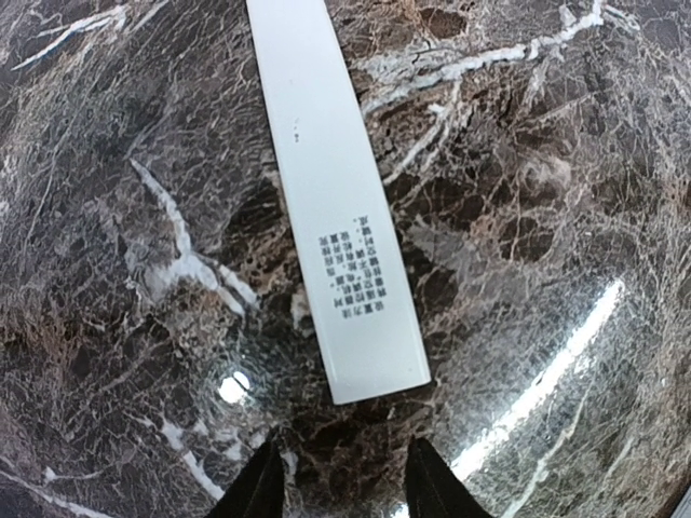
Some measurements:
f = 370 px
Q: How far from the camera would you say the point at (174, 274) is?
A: Around 11.3 cm.
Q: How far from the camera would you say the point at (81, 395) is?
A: Around 11.2 cm.
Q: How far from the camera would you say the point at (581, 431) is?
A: Around 10.0 cm.
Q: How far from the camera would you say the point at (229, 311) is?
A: Around 11.1 cm.
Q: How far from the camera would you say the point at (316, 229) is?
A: Around 11.1 cm.
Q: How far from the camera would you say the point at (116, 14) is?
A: Around 12.5 cm.
